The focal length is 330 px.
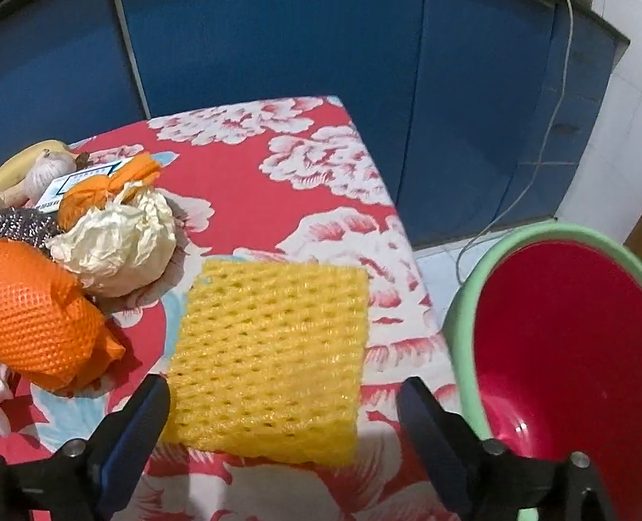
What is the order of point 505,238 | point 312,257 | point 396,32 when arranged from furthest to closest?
point 396,32
point 505,238
point 312,257

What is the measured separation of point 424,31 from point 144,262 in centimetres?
58.3

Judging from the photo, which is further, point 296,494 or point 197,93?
point 197,93

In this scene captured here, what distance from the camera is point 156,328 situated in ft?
0.459

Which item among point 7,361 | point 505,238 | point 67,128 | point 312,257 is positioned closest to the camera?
point 7,361

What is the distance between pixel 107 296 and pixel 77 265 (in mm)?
27

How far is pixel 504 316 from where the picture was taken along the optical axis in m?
0.277

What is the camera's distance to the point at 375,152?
630 millimetres

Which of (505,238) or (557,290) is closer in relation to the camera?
(505,238)

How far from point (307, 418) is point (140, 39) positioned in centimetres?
50.4

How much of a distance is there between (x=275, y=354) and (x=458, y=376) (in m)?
0.095

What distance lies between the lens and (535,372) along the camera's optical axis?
0.314 m

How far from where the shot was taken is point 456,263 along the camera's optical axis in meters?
0.907

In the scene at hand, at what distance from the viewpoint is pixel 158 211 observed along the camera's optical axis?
0.149 metres

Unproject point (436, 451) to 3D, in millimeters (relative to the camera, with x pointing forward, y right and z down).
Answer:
(77, 33, 51)

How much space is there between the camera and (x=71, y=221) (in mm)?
136

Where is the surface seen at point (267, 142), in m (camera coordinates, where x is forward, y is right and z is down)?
(0.259, -0.042, -0.098)

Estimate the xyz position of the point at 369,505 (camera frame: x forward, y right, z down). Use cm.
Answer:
(9.3, 2.0, 8.5)

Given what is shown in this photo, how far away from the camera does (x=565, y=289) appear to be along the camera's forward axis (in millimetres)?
245

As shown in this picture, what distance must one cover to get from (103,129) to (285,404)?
519 mm

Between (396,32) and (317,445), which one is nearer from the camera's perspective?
(317,445)

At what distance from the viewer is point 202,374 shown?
0.113m

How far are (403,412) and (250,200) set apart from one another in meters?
0.152
